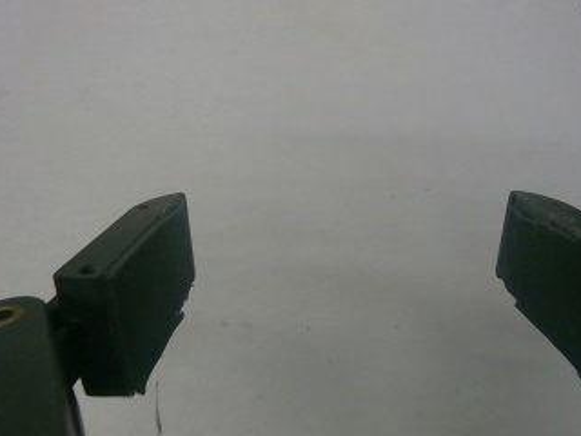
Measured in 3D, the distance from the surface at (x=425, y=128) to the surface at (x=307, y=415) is 0.118 meters.
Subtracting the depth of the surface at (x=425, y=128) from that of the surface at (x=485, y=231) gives -0.026 meters.
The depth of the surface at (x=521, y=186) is 0.143 meters.
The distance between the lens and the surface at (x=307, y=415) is 0.117 meters.
